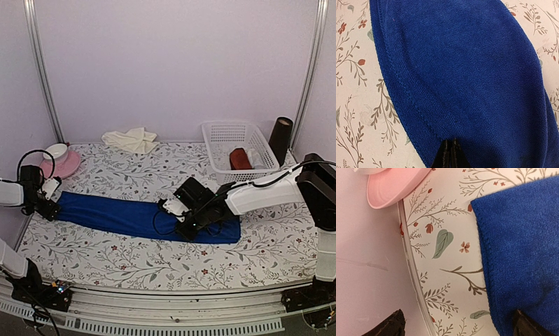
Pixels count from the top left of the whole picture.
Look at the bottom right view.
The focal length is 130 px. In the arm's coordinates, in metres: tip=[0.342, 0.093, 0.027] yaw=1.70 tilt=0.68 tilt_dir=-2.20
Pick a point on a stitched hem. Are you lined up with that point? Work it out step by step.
Stitched hem: pixel (484, 249)
Where the gripper would land, going straight down: (472, 308)
Gap right in the picture ≈ 0.011 m
Gap up in the picture ≈ 0.054 m
Picture right, in the arm's axes = (cos(yaw), sin(yaw)) = (cos(1.70), sin(1.70)) = (-0.129, 0.992)
Picture up, in the arm's axes = (-sin(yaw), cos(yaw)) = (-0.992, -0.129)
Move = gap right × picture right + gap up × picture up = 0.011 × (-0.129, 0.992) + 0.054 × (-0.992, -0.129) = (-0.055, 0.004) m
New position = tip + move = (0.342, 0.093) + (-0.055, 0.004) = (0.287, 0.097) m
Distance to move = √((-0.055)² + 0.004²) = 0.055 m
Lined up (within 0.02 m)? 0.055 ≥ 0.02, so no
